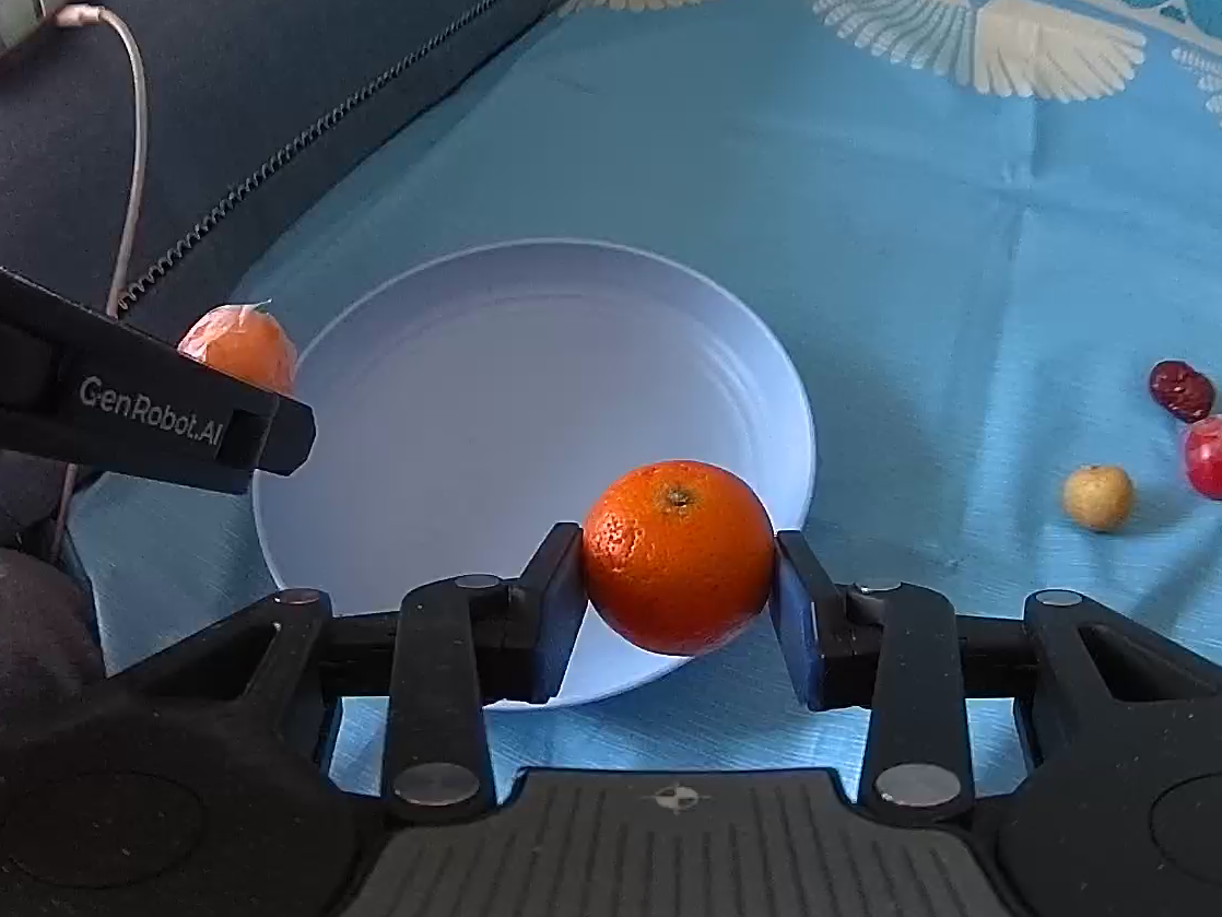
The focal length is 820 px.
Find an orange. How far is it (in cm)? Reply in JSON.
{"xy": [679, 559], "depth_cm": 12.6}
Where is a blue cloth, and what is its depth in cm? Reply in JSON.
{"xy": [1015, 236], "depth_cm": 38.7}
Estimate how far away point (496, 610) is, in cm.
9.7
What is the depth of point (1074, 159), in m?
0.428
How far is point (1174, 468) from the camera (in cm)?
29.2
